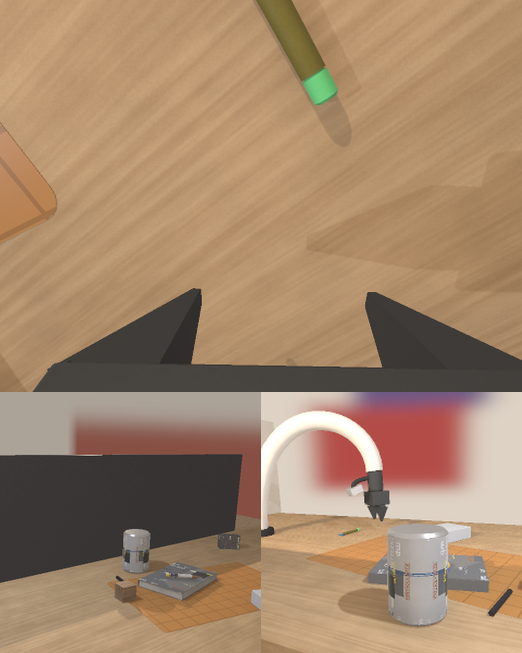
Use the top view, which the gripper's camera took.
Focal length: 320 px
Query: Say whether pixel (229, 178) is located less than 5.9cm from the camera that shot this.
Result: no
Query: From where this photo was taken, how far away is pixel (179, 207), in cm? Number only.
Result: 13.2
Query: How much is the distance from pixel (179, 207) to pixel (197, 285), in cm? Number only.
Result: 4.0
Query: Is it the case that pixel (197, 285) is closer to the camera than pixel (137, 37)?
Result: no
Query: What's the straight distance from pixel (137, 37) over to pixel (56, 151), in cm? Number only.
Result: 5.5
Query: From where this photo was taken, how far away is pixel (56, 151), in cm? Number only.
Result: 12.4
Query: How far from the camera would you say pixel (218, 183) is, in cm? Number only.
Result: 12.8
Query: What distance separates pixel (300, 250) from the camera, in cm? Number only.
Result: 13.8
